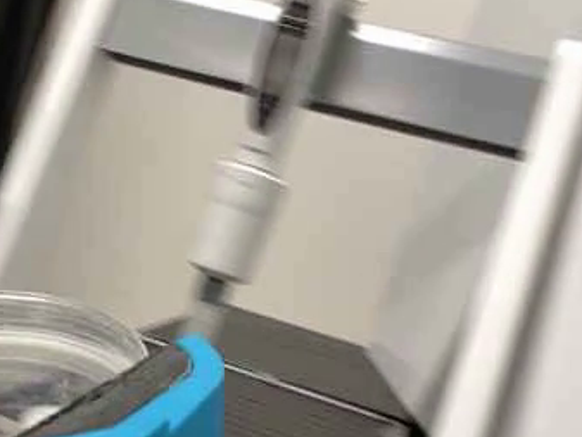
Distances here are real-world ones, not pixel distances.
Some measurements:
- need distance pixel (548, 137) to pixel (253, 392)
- Approximately 0.307 m
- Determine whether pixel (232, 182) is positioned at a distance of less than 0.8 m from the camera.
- Yep
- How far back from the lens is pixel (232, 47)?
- Approximately 0.439 m
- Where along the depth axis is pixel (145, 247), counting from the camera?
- Approximately 1.102 m
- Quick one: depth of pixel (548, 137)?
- Approximately 0.367 m
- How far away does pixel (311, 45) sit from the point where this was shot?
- Approximately 0.402 m
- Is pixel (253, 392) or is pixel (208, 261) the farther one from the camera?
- Pixel (253, 392)
